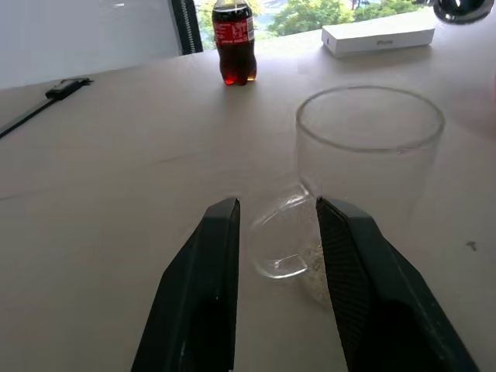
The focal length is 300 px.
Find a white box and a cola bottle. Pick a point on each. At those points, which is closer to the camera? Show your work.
White box: at (383, 38), depth ≈ 51.7 cm
Cola bottle: at (231, 15), depth ≈ 41.3 cm
Depths: 41.3 < 51.7
Answer: cola bottle
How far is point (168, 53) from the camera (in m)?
0.832
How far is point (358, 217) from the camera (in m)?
0.077
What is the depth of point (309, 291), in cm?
17.7
